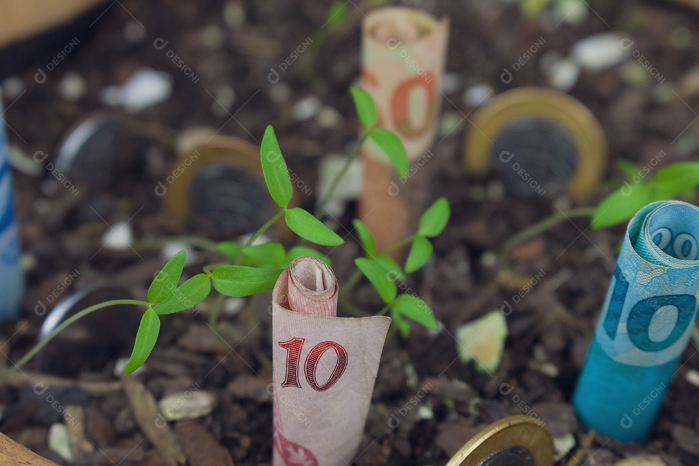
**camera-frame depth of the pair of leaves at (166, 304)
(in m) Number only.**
0.14

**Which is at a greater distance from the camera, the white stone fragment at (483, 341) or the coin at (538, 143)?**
coin

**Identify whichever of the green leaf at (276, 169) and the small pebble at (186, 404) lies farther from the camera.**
small pebble

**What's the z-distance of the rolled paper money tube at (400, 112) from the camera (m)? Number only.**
0.18

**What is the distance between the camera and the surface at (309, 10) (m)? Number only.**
0.26

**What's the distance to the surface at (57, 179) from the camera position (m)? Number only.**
0.21

